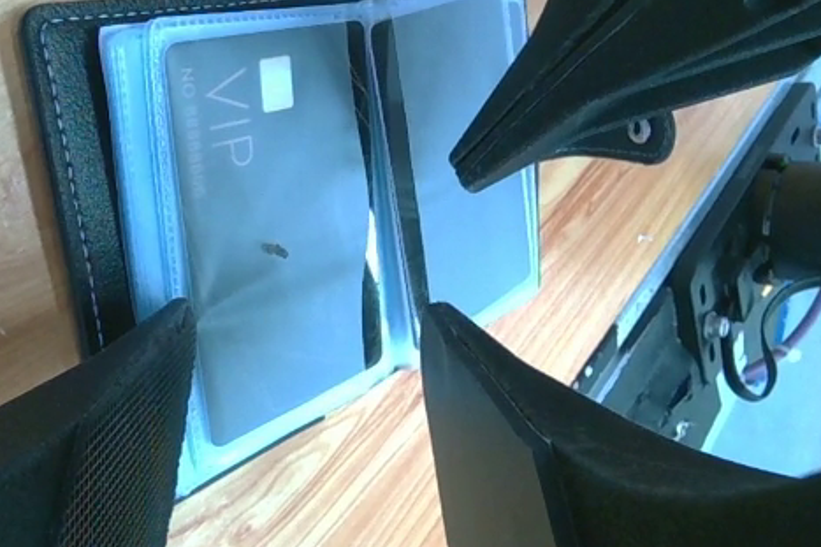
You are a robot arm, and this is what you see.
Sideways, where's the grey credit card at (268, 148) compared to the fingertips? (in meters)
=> left by 0.008 m
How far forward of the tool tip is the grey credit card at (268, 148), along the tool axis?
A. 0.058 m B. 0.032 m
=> B. 0.032 m
